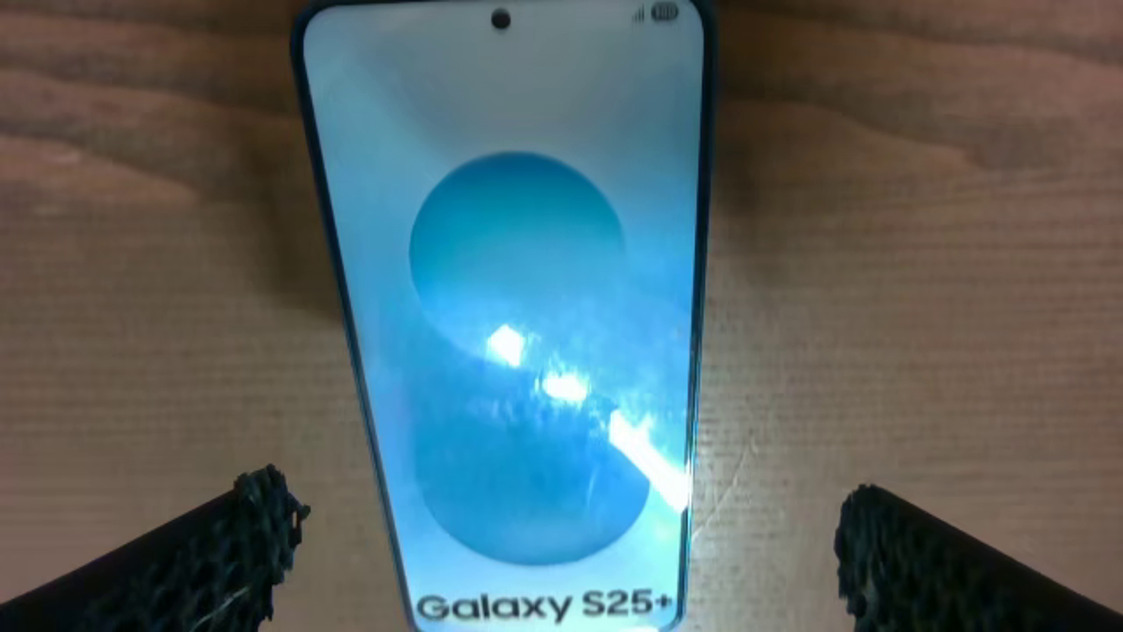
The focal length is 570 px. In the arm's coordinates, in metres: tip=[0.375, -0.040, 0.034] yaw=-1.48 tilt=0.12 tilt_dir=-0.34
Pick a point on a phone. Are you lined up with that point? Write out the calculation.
Phone: pixel (509, 116)
Where the gripper would land: (555, 412)
Offset right in the picture ≈ -0.008 m
Offset up in the picture ≈ 0.063 m
Picture right, in the arm's axes = (cos(yaw), sin(yaw)) = (cos(-1.48), sin(-1.48)) = (0.091, -0.996)
Picture up, in the arm's axes = (-sin(yaw), cos(yaw)) = (0.996, 0.091)
Move = offset right · picture right + offset up · picture up = -0.008 · (0.091, -0.996) + 0.063 · (0.996, 0.091) = (0.062, 0.014) m
New position = tip + move = (0.375, -0.040) + (0.062, 0.014) = (0.437, -0.026) m
Distance to move = √(0.062² + 0.014²) = 0.064 m
Lined up (within 0.02 m)? 0.064 ≥ 0.02, so no
